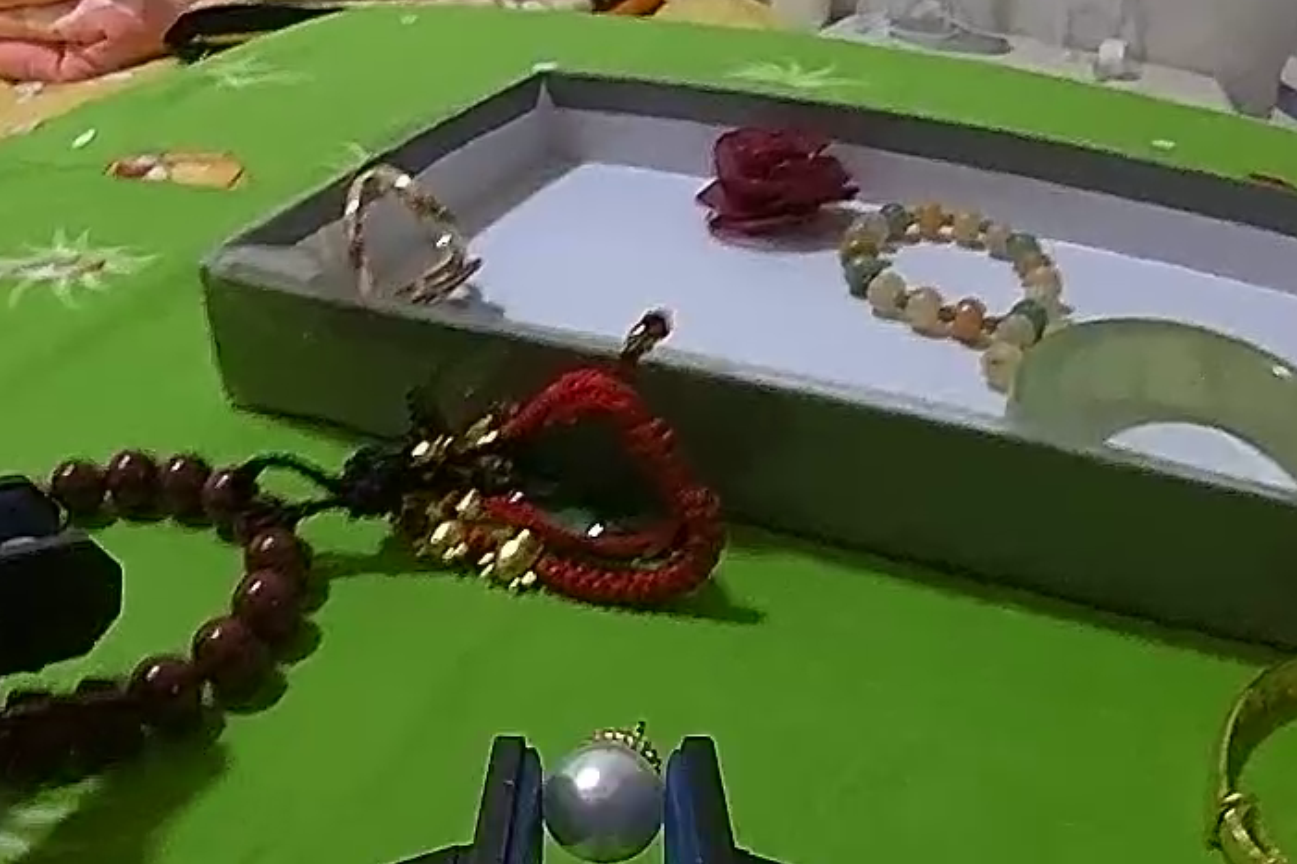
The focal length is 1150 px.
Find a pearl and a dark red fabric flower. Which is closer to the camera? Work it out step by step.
Pearl: pixel (596, 800), depth ≈ 12.0 cm
Dark red fabric flower: pixel (772, 182), depth ≈ 30.4 cm
Depths: 12.0 < 30.4
Closer: pearl
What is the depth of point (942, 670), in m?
0.176
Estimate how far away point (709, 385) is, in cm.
18.9
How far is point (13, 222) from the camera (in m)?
0.352
